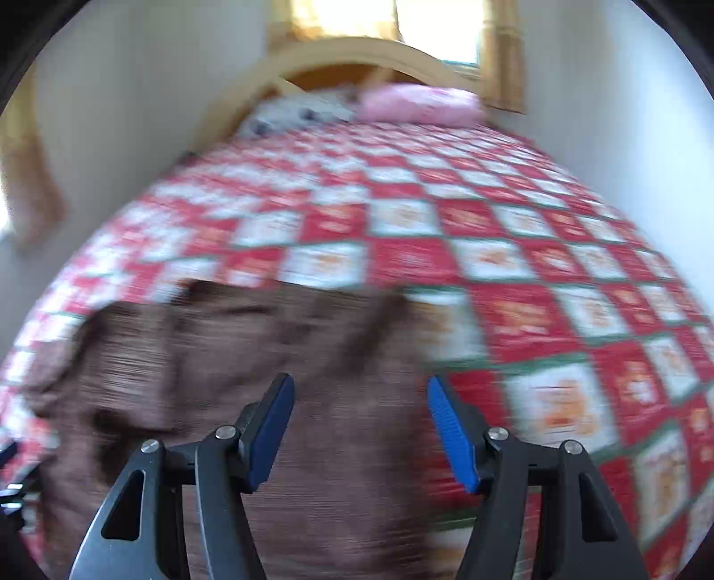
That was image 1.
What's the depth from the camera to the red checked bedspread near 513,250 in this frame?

28.7 cm

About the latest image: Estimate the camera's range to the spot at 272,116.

108.7 cm

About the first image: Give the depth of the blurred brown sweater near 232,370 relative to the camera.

18.5 cm

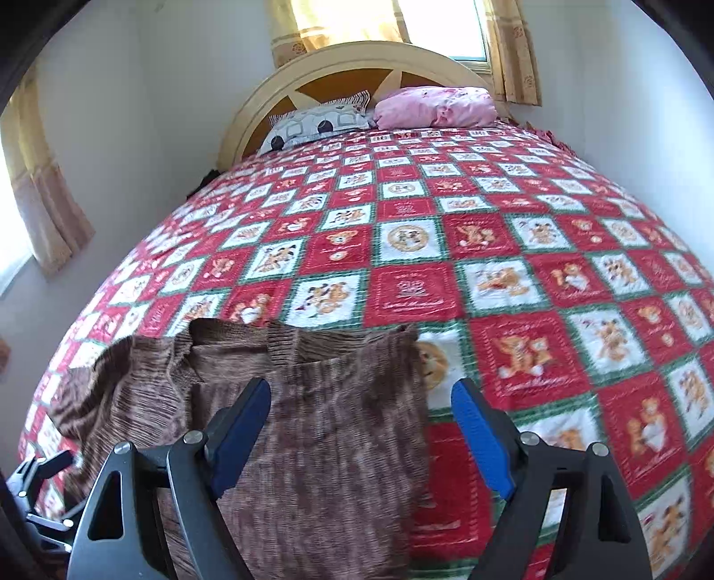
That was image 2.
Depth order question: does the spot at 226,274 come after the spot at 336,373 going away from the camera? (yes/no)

Yes

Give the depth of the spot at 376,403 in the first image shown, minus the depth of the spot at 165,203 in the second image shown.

-132.2 cm

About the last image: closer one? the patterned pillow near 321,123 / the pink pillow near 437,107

The pink pillow

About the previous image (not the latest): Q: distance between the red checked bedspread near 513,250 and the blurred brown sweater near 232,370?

31.8 cm

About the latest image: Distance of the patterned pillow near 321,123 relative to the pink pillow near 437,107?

55.7 cm

